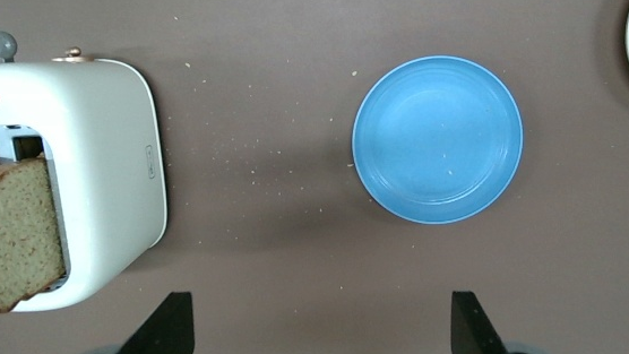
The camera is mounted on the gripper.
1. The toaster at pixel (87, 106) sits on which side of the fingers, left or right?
left
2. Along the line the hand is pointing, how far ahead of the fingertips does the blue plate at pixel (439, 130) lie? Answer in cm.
36.5 centimetres
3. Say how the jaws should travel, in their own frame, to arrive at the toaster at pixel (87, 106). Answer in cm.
22.3 centimetres to the left, 6.7 centimetres up, 22.7 centimetres forward
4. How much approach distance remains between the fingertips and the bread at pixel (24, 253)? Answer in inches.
7.2 inches
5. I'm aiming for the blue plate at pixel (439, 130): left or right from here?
right
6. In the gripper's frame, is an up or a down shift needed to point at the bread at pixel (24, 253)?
down
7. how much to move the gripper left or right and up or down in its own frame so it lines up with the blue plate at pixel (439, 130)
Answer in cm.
11.5 centimetres to the right, 3.5 centimetres up
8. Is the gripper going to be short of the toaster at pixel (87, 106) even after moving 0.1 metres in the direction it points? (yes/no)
yes
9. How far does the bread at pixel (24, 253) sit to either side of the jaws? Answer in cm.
25.5 centimetres to the left
